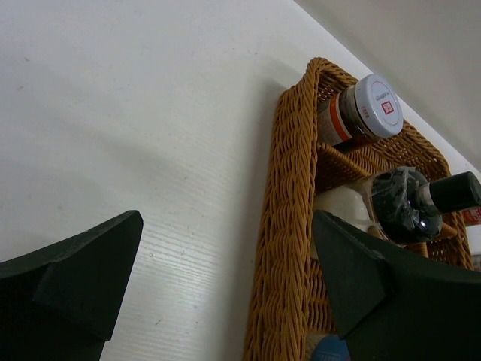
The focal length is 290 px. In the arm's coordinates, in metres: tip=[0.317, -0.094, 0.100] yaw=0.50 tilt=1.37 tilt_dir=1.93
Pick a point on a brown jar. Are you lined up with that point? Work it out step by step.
Brown jar: at (361, 116)
Where the gripper would land if lowered vertically: (159, 249)
Offset right in the picture ~ 0.137 m
Offset up in the picture ~ 0.119 m
Picture right, in the arm's axes = (cos(yaw), sin(yaw)) = (cos(0.50), sin(0.50)) = (0.878, 0.479)
Picture up, in the arm's axes = (-sin(yaw), cos(yaw)) = (-0.479, 0.878)
Move = offset right * picture right + offset up * picture up = 0.137 * (0.878, 0.479) + 0.119 * (-0.479, 0.878) = (0.063, 0.170) m
Goal = tip + move = (0.317, -0.094) + (0.063, 0.170) = (0.380, 0.076) m
Distance to move = sqrt(0.063**2 + 0.170**2) = 0.181 m
Lined up (within 0.02 m)? 0.181 >= 0.02, so no
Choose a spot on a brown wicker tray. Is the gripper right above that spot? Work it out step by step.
Brown wicker tray: at (289, 304)
Where the gripper would land if lowered vertically: (159, 249)
Offset right in the picture ~ 0.076 m
Offset up in the picture ~ -0.038 m
Picture right, in the arm's axes = (cos(yaw), sin(yaw)) = (cos(0.50), sin(0.50)) = (0.878, 0.479)
Picture up, in the arm's axes = (-sin(yaw), cos(yaw)) = (-0.479, 0.878)
Move = offset right * picture right + offset up * picture up = 0.076 * (0.878, 0.479) + (-0.038) * (-0.479, 0.878) = (0.085, 0.003) m
Goal = tip + move = (0.317, -0.094) + (0.085, 0.003) = (0.402, -0.091) m
Distance to move = sqrt(0.085**2 + 0.003**2) = 0.085 m
Lined up (within 0.02 m)? 0.085 >= 0.02, so no
